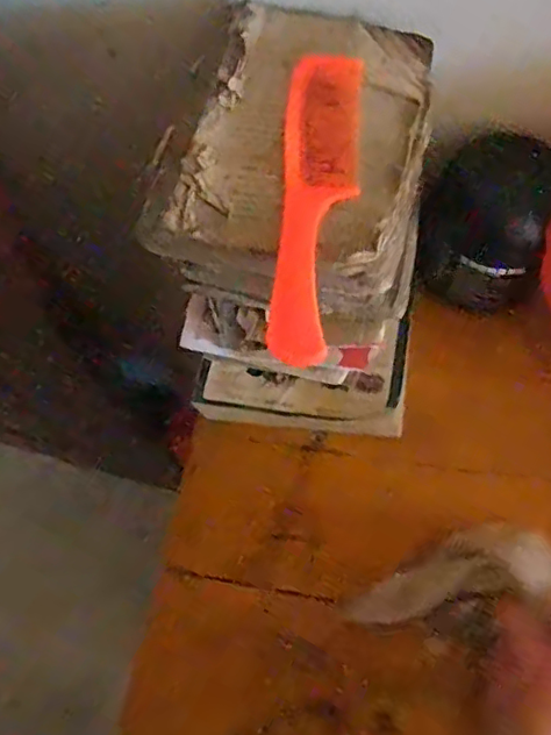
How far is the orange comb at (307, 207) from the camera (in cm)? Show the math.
Edge pixels: (330, 54), (303, 369)
True span ≈ 19.0 cm
Apparent span = √((330 − 303)² + (369 − 54)²) = 316 px
Focal length ≈ 660 px
Depth = focal length × true span ÷ apparent span = 660 × 19.0 ÷ 316 = 39.7 cm
